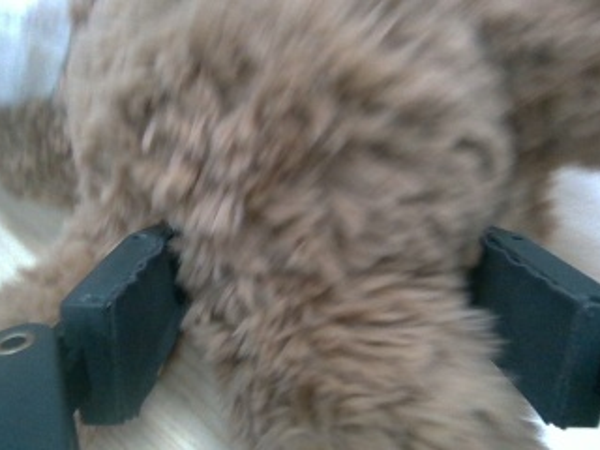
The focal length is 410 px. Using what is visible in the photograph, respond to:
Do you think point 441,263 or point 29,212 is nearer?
point 441,263

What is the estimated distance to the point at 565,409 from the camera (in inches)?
2.53

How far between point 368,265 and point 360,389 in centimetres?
1.9

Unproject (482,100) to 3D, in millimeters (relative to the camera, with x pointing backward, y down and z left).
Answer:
(-69, -21, -30)

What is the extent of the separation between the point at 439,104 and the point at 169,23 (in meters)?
0.050

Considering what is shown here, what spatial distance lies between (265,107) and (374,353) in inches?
1.71

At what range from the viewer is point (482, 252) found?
0.268ft

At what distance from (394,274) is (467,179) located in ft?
0.068

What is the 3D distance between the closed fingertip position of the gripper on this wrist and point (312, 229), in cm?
4.5

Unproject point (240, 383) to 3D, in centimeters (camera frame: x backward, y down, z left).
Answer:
(-7.2, 2.8, 1.1)

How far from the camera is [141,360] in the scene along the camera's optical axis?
0.068 meters

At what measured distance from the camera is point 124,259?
0.072 metres

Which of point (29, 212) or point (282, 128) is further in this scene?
point (29, 212)

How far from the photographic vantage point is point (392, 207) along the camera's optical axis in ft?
0.223

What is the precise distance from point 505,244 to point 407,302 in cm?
2.5

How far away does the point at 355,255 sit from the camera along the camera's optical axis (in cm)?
6.8

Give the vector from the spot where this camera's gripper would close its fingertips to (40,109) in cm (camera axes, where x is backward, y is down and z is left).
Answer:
(-2.6, -4.7, 9.6)

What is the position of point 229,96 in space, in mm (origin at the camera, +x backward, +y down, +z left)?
(-70, -22, 12)

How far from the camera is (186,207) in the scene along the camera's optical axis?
0.075 m

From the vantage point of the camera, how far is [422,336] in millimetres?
66

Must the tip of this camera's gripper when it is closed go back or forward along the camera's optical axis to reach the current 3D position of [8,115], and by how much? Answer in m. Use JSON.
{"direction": "forward", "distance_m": 0.029}

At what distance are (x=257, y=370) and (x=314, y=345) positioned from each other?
0.039ft

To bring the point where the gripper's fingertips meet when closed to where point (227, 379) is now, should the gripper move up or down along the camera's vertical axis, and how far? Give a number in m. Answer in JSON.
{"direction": "down", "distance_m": 0.022}

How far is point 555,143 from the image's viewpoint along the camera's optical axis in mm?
76

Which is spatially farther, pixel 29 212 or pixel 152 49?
pixel 29 212
